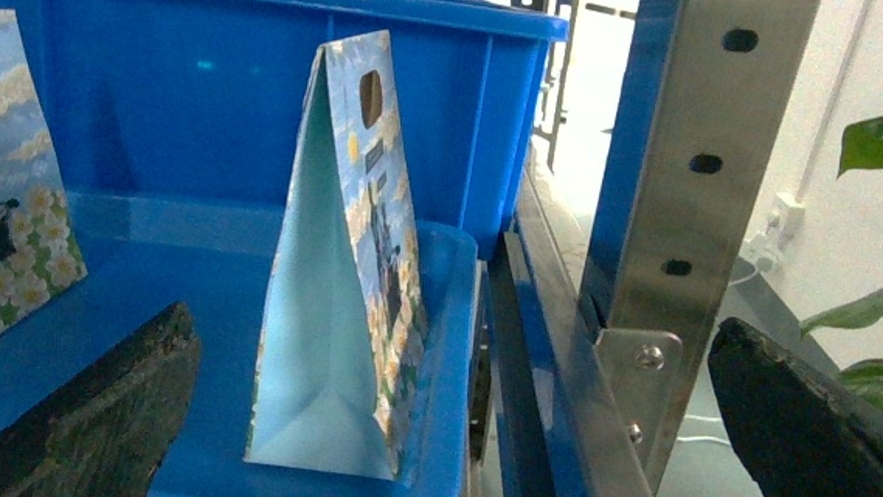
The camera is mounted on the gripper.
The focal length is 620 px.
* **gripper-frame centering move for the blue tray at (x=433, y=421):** right: 0.2 cm and down: 11.2 cm
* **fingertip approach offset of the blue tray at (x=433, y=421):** 7.0 cm
